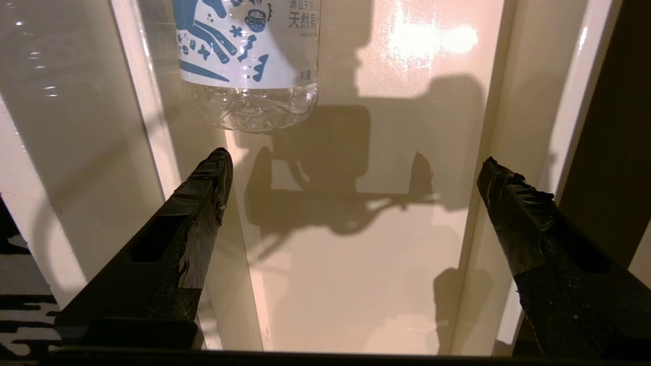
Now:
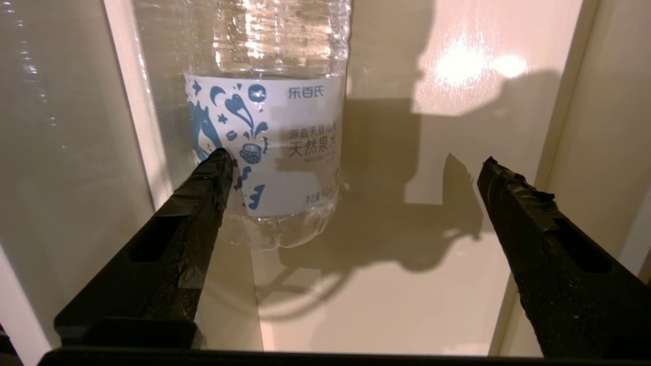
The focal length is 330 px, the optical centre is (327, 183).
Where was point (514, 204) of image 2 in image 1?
on the gripper
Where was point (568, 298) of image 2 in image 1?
on the gripper
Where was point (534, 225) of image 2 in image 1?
on the gripper
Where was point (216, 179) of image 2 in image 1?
on the gripper
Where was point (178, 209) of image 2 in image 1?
on the gripper
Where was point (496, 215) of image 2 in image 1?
on the gripper
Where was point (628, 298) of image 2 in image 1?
on the gripper
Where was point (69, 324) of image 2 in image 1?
on the gripper
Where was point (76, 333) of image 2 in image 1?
on the gripper
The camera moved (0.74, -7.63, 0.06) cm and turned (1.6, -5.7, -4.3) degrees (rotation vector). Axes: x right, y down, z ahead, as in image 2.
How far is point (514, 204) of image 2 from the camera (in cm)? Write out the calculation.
In image 1: it moves with the camera, so can't triangulate
Depth ≈ 10.4 cm
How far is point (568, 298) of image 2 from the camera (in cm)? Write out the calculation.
In image 1: it moves with the camera, so can't triangulate
Depth ≈ 7.5 cm
